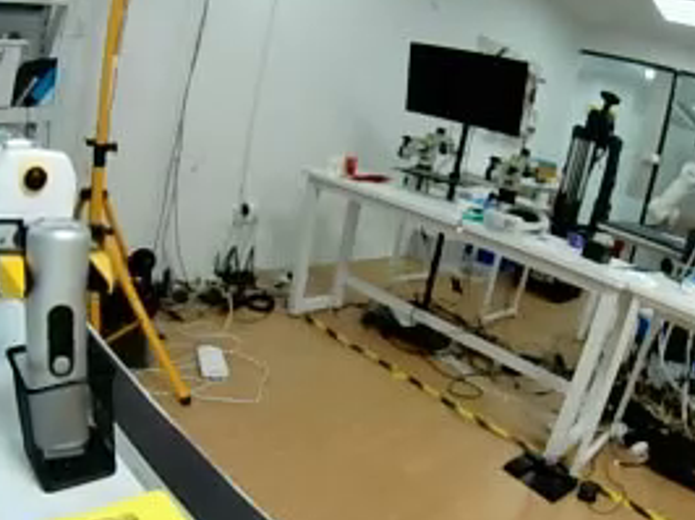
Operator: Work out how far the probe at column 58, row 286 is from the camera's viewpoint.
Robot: 0.35 m
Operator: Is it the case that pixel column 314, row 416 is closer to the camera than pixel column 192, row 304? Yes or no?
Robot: yes
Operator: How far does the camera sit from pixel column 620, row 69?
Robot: 5.15 m
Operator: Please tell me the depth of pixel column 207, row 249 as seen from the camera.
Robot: 3.00 m
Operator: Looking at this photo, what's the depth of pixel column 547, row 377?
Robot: 2.12 m
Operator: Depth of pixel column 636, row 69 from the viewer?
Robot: 5.02 m
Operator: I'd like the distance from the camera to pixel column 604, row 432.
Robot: 1.90 m
